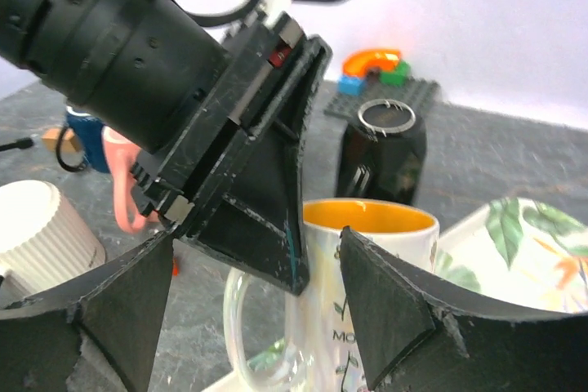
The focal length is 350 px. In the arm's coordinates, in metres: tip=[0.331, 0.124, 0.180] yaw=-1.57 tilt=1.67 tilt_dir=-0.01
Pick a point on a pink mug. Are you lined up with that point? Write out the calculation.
Pink mug: pixel (121, 150)
Where the gripper would land if it went straight down: (259, 254)
Offset right in the image ~ -0.141 m
Offset up in the image ~ 0.177 m
Image right, in the arm's axes = (cos(yaw), sin(yaw)) = (cos(-1.57), sin(-1.57)) = (0.001, -1.000)
Image up, in the arm's axes = (-sin(yaw), cos(yaw)) = (1.000, 0.001)
Move = offset right * image right + offset up * image up = -0.141 * (0.001, -1.000) + 0.177 * (1.000, 0.001) = (0.177, 0.141) m
Goal = tip + move = (0.331, 0.124) + (0.177, 0.141) = (0.508, 0.265) m
Distance to move = sqrt(0.177**2 + 0.141**2) = 0.226 m
Lined up (within 0.02 m)? 0.226 >= 0.02, so no
